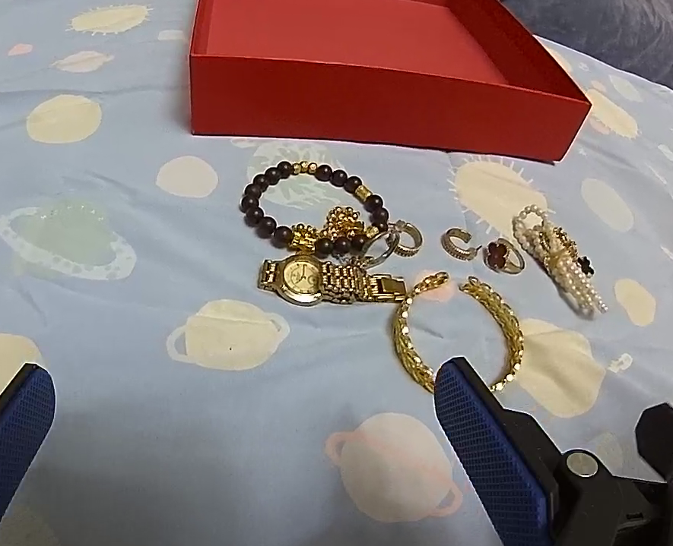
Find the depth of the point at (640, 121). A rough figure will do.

About 39 cm

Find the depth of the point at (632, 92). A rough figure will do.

About 43 cm

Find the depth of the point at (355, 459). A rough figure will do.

About 16 cm

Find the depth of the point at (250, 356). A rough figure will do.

About 17 cm

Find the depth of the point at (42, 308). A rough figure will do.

About 16 cm

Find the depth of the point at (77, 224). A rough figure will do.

About 18 cm

